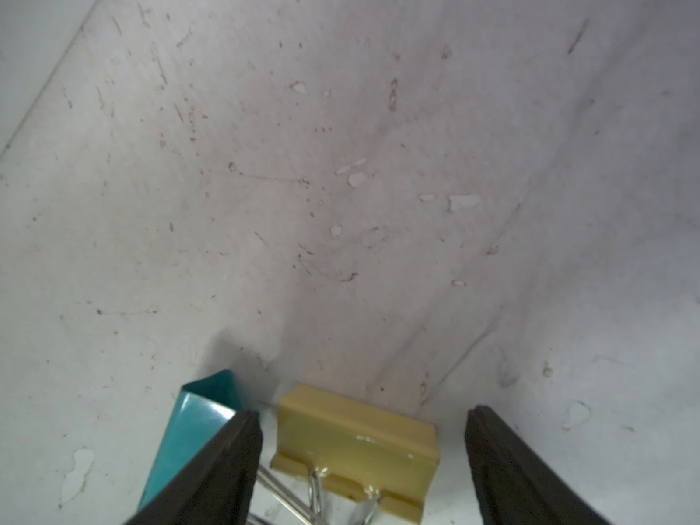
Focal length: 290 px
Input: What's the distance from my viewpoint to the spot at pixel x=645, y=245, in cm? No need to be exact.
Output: About 8 centimetres.
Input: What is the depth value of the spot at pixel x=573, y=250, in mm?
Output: Its depth is about 88 millimetres.
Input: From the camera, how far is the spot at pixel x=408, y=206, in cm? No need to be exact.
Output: Approximately 10 centimetres.
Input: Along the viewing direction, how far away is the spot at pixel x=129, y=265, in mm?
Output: It's roughly 126 millimetres from the lens.
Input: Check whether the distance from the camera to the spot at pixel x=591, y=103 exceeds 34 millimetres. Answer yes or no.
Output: yes
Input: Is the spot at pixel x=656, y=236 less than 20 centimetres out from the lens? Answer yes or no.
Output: yes
